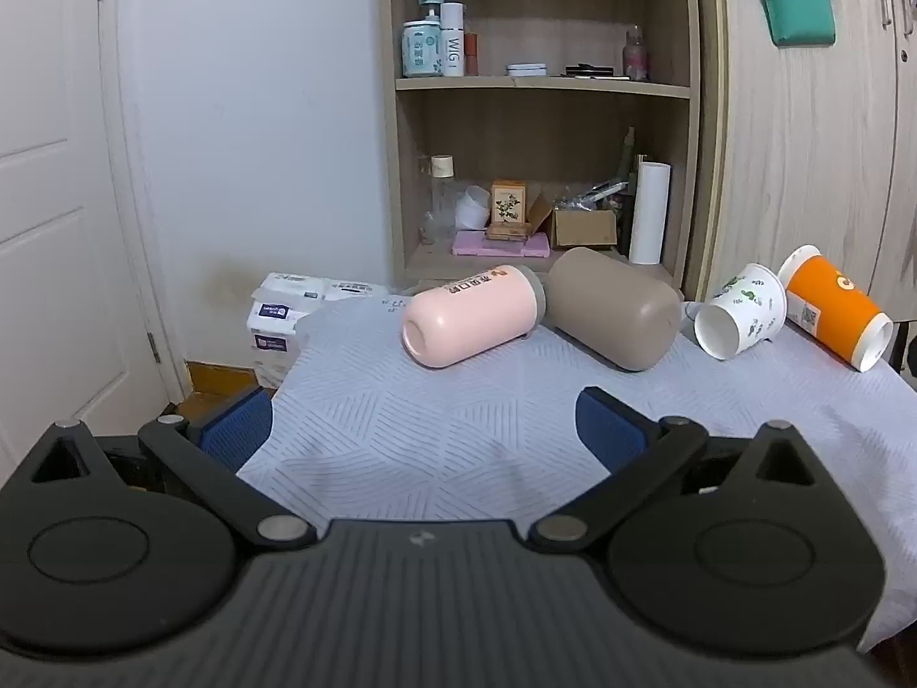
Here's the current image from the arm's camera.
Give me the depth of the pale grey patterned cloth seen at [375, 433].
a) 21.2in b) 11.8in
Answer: b) 11.8in
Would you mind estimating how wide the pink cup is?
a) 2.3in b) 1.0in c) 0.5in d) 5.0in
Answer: a) 2.3in
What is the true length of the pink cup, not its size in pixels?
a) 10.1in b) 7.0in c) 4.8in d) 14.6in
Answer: c) 4.8in
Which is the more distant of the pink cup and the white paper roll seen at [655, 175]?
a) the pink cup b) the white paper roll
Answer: b) the white paper roll
